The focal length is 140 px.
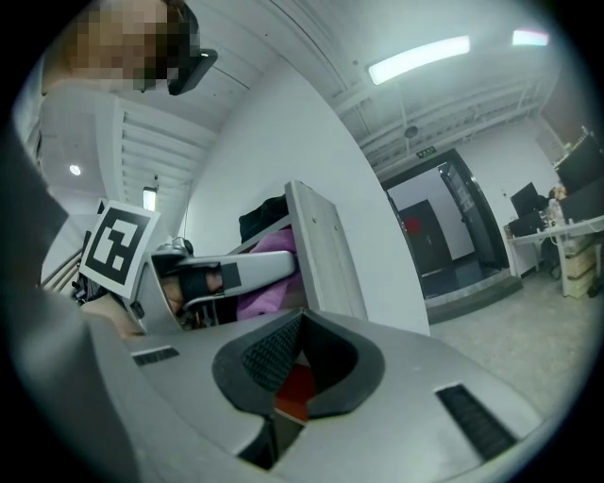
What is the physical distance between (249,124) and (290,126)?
0.436m

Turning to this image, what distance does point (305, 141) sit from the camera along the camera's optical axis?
1.168ft

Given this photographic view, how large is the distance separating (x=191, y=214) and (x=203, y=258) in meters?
1.750

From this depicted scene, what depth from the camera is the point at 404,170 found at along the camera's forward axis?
2407 millimetres

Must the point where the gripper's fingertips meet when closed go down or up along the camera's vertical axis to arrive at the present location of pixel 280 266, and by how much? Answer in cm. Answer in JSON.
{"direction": "up", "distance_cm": 2.5}

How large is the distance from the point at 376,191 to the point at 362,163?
0.225ft

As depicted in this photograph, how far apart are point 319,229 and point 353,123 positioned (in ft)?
6.881

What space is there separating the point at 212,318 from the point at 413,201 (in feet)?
11.986

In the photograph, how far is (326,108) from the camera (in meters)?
0.323

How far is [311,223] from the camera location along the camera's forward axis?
173 millimetres

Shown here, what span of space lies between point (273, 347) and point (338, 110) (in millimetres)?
1904

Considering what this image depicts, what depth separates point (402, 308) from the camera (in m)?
0.181

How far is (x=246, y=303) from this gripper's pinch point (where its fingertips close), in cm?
4.4

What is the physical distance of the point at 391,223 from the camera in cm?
21.1

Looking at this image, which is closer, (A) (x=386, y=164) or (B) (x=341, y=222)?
(B) (x=341, y=222)

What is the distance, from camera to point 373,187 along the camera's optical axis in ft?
0.769

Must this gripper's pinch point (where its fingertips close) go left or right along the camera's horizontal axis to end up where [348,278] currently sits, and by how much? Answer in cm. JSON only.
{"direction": "right", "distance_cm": 7.7}

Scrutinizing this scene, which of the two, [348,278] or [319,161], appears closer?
[348,278]

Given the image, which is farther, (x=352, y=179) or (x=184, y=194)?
(x=184, y=194)

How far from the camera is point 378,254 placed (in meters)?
0.217

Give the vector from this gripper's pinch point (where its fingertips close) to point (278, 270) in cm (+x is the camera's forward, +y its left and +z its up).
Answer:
(2.3, 1.4, 2.2)

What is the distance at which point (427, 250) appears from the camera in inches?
94.66

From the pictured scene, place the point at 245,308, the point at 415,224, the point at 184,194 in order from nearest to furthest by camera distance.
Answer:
the point at 245,308, the point at 184,194, the point at 415,224

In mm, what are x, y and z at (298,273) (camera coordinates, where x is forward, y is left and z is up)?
(150, 3, -39)

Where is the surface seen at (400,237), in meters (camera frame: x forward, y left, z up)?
(0.199, -0.157, 0.000)

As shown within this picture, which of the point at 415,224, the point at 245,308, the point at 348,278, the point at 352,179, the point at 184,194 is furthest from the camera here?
the point at 415,224

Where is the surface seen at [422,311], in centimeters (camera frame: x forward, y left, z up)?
(16.2, -18.3, -11.3)
